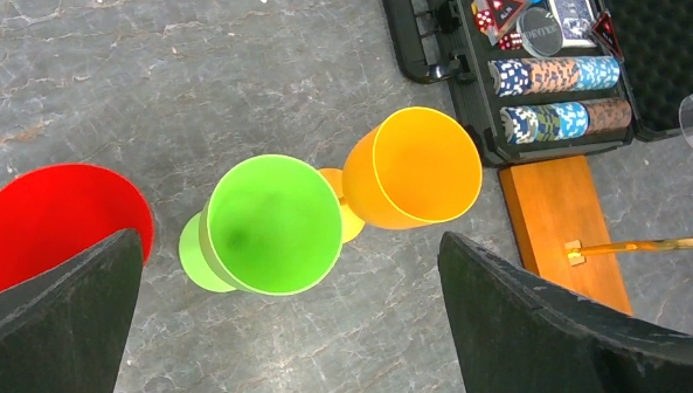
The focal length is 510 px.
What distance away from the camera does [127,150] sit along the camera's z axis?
0.420m

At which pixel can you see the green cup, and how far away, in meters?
(275, 223), 0.371 meters

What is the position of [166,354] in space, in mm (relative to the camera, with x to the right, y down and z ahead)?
(-147, 129, 404)

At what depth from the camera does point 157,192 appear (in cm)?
42.4

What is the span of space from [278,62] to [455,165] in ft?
0.718

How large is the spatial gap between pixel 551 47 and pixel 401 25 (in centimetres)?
16.8

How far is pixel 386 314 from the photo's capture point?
49.4 cm

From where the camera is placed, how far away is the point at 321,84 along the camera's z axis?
1.680ft

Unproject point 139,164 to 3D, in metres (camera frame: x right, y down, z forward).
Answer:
(-0.179, -0.028, 0.421)

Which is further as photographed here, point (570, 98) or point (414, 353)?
point (570, 98)

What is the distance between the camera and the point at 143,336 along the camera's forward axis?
39.8cm

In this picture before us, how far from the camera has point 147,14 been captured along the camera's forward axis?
1.473 ft

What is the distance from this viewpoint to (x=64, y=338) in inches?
3.69

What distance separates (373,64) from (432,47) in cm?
6.9

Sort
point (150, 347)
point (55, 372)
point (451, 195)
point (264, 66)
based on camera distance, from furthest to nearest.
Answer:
point (264, 66), point (150, 347), point (451, 195), point (55, 372)

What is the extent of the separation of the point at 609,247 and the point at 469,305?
1.587 feet

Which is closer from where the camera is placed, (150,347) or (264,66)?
(150,347)

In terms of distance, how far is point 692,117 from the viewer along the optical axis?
1.471ft
